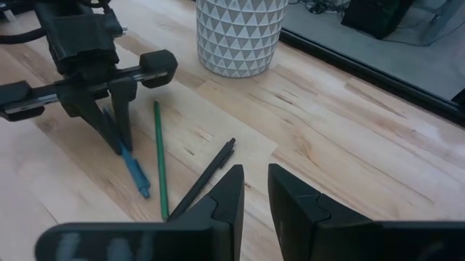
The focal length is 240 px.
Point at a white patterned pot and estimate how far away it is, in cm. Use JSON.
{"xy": [240, 24], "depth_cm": 31.0}
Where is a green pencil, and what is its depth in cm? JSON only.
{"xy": [158, 135], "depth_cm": 29.1}
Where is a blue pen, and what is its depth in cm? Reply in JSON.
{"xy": [142, 183], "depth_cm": 24.8}
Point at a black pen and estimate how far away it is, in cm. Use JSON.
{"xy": [227, 151], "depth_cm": 28.2}
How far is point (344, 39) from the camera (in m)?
2.344
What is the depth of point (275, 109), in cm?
34.7
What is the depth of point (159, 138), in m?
0.288
